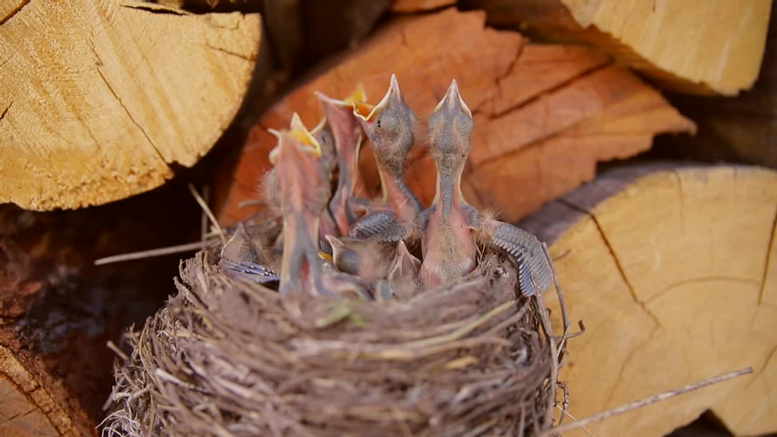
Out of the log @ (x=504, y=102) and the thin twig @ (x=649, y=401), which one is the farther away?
The log, it's more distant.
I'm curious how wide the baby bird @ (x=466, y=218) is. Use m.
The baby bird @ (x=466, y=218): about 0.029m.
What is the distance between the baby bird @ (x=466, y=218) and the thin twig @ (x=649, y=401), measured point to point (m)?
roughly 0.071m
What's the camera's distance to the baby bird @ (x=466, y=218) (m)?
Estimated at 0.228m.
